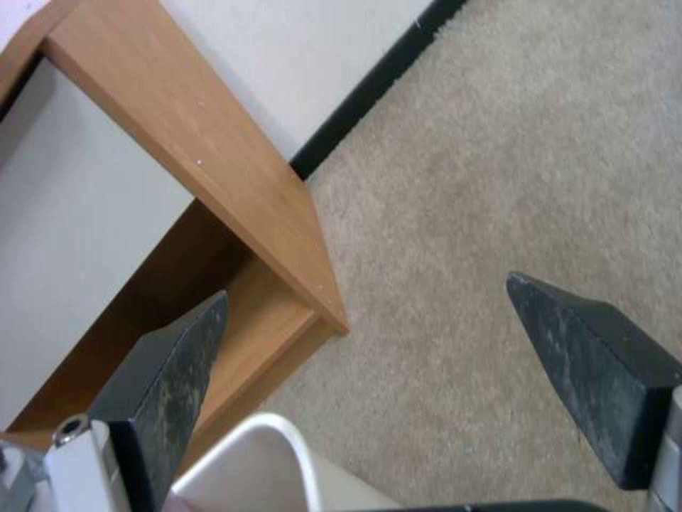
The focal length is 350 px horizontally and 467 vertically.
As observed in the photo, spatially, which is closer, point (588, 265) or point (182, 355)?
point (182, 355)

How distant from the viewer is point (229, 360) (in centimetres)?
59.5

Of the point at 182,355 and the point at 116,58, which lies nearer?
the point at 182,355

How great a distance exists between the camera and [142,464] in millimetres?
75

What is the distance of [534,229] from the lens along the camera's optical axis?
0.455 m

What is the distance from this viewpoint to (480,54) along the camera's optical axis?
646 millimetres

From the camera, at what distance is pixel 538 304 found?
0.341 feet

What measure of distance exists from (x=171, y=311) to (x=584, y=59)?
0.855 meters

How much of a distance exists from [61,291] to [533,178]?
1.972ft

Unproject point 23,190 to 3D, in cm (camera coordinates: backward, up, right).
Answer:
(-32.0, 4.6, -29.8)

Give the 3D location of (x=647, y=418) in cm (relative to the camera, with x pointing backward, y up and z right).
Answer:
(-7.0, -2.5, 6.2)

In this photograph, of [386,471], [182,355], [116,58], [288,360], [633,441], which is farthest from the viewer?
[288,360]

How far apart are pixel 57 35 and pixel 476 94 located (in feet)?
1.895

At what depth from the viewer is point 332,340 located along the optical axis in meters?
0.570

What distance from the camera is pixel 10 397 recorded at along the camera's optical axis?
0.424 m

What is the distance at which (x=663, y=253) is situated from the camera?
1.189ft

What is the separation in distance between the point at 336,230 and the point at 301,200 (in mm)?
81

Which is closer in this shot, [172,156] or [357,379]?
[172,156]

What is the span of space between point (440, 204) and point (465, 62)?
0.822 feet

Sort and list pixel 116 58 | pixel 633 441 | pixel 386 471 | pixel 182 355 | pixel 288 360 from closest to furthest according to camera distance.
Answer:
pixel 633 441 < pixel 182 355 < pixel 116 58 < pixel 386 471 < pixel 288 360

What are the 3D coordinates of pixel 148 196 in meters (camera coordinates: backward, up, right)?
(-0.362, 0.047, -0.205)

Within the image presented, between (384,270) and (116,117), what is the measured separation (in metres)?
0.394

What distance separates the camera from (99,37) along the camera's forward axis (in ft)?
1.105
